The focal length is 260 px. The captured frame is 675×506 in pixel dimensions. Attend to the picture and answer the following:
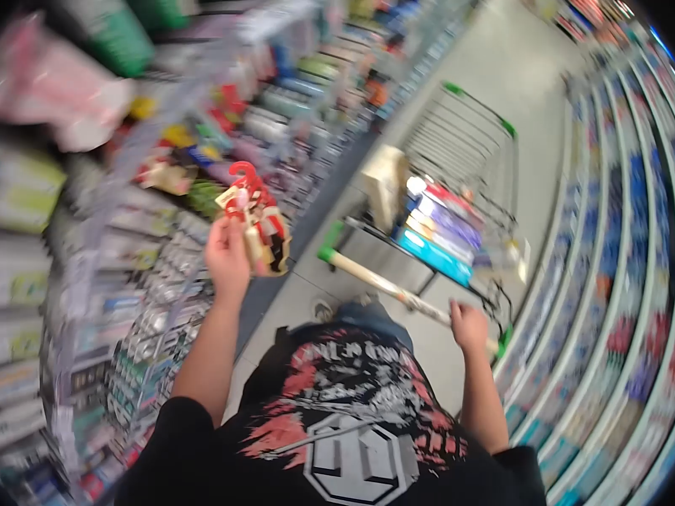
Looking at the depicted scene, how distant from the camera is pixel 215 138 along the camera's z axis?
1.211ft

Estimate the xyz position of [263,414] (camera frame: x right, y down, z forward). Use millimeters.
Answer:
(-75, 166, 222)

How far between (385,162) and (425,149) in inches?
22.24

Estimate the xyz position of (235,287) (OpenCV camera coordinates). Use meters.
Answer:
(-0.157, 0.053, 0.377)

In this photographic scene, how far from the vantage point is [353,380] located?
0.306 meters

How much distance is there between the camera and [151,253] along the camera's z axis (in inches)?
16.62

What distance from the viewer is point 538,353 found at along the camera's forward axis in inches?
40.58

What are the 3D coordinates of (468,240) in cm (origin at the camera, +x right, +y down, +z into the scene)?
(33.4, -3.4, 60.4)

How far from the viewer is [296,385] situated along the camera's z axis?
0.314 m

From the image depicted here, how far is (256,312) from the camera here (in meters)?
1.193

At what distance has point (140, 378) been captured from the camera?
47.1 centimetres

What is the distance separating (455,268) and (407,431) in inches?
18.40

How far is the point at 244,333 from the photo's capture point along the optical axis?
1224 mm

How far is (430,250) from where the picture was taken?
0.605m
